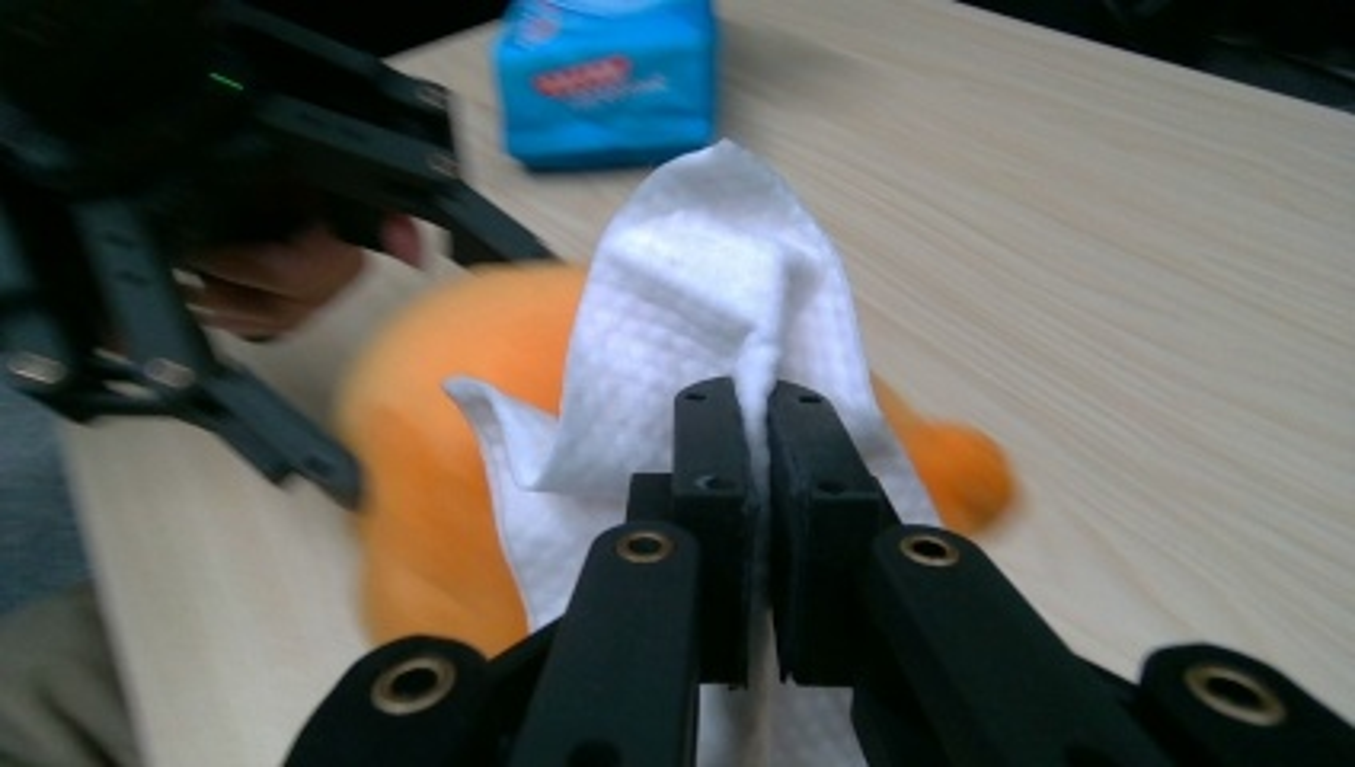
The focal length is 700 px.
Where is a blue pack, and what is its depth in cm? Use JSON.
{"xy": [605, 62], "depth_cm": 34.3}
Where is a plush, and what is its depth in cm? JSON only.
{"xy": [487, 327], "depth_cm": 14.0}
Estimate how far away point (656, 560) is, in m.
0.066
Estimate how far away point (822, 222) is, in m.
0.340
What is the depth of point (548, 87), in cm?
34.9
